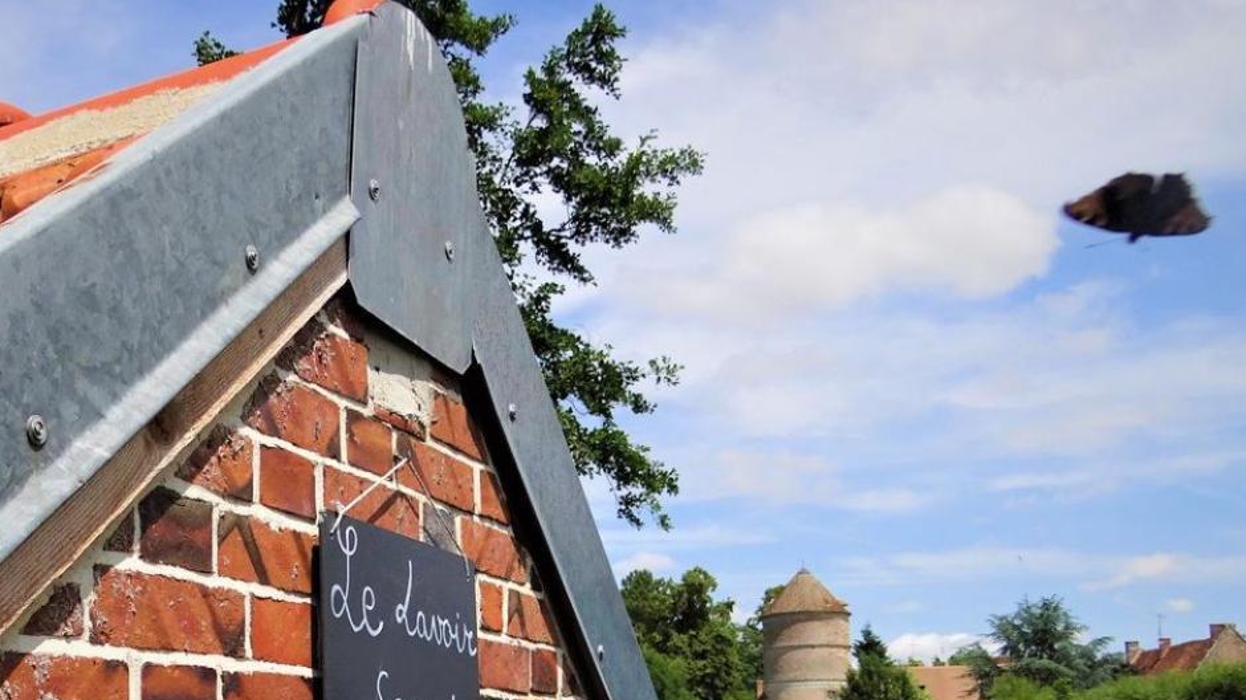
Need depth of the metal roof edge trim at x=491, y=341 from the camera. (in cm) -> 243.6 cm
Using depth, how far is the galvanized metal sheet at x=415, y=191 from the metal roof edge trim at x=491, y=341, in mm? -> 296 mm
